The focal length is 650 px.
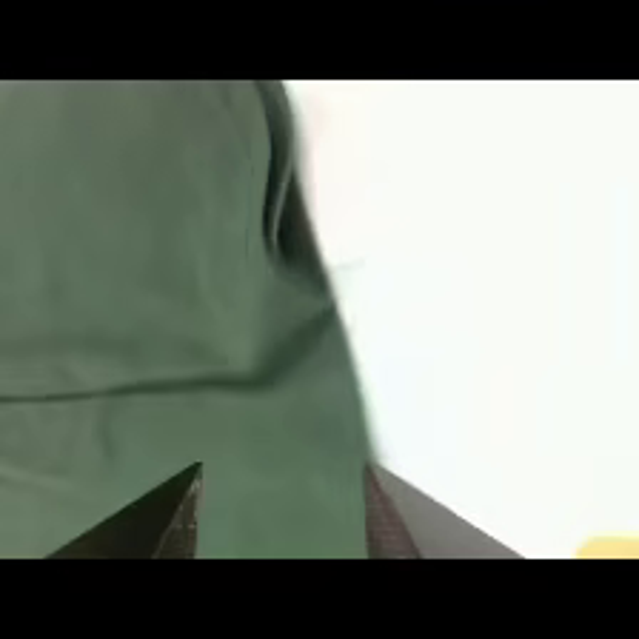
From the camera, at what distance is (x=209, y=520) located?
13.52 inches

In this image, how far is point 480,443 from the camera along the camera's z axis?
238 mm

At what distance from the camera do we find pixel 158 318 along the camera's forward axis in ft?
1.011

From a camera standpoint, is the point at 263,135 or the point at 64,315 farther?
the point at 64,315

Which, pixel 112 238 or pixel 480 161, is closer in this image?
pixel 480 161

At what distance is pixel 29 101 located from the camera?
0.977ft

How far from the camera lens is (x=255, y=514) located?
1.063 ft

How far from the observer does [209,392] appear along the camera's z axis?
0.309m

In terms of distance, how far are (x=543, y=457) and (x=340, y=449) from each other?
0.082m

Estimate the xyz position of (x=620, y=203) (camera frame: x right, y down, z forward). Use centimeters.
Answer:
(9.7, -4.3, 18.6)

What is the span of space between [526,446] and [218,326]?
5.35 inches

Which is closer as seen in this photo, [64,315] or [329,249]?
[329,249]

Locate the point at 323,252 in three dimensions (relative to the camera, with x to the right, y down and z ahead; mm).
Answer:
(17, -38, 245)

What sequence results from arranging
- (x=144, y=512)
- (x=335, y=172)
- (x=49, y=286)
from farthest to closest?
(x=49, y=286), (x=335, y=172), (x=144, y=512)

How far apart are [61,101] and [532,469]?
9.68 inches

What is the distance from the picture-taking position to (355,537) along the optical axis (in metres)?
0.295

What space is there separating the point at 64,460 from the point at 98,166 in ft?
0.600

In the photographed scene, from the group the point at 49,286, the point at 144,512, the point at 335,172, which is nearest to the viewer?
the point at 144,512

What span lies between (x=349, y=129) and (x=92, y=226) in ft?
0.463

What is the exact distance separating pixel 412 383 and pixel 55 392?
0.718ft

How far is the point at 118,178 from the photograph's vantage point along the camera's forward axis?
0.943 ft

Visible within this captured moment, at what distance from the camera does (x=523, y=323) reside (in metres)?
0.213

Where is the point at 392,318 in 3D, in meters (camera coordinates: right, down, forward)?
(0.042, -0.014, 0.239)
